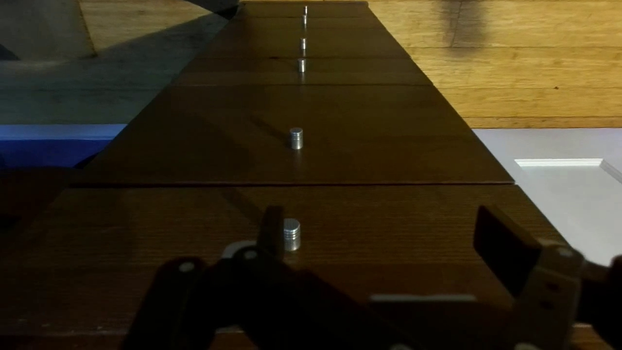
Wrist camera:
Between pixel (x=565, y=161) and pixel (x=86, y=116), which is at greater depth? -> pixel (x=86, y=116)
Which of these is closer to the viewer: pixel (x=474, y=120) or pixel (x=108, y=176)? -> pixel (x=108, y=176)
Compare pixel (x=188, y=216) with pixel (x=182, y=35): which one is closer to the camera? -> pixel (x=188, y=216)
